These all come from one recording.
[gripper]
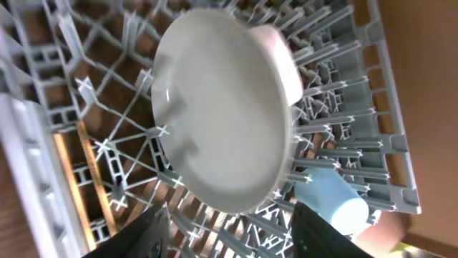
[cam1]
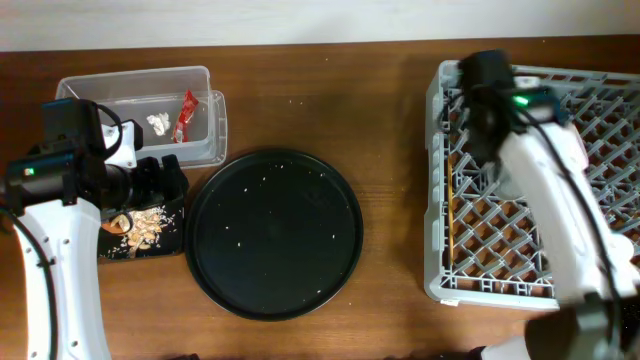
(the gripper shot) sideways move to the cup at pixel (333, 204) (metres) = right by 0.14
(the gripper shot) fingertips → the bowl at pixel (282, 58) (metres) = 0.20
